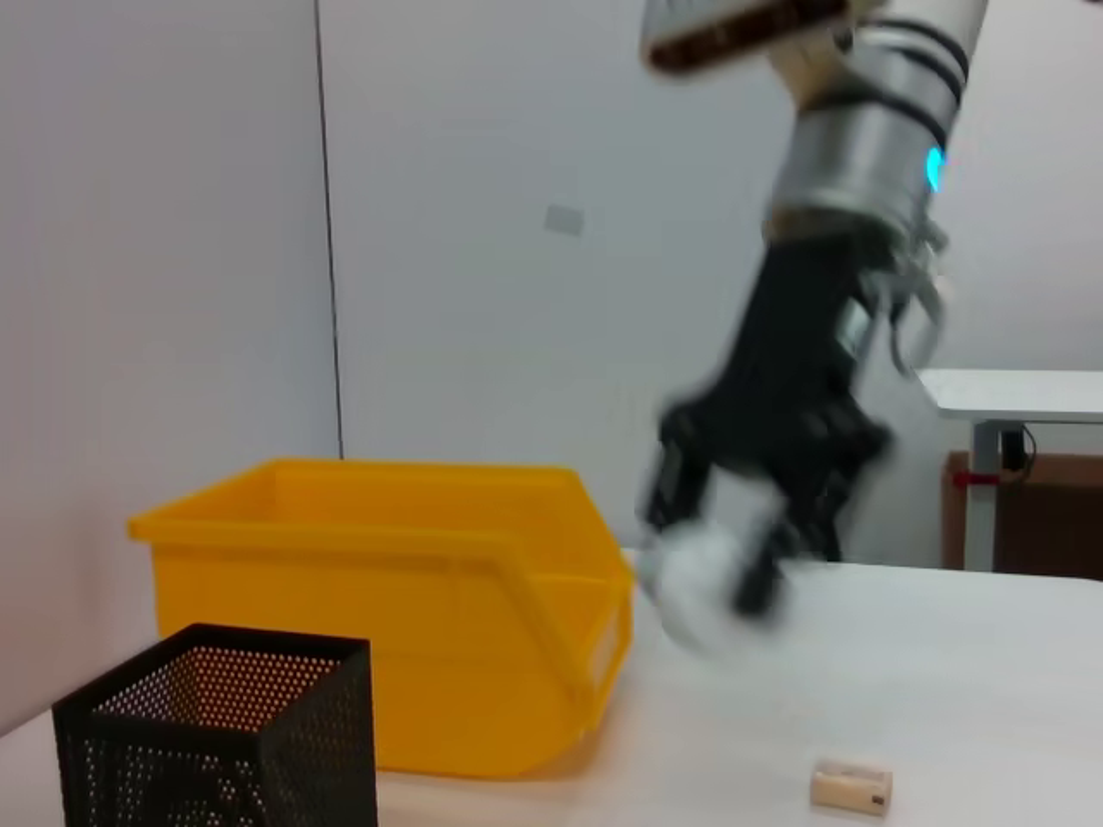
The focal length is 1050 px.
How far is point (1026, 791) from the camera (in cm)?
46.7
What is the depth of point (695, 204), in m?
0.813
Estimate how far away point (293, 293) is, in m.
0.830
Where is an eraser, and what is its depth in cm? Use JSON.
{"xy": [853, 788], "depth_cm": 45.1}
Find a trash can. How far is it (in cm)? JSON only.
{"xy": [398, 588], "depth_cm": 46.8}
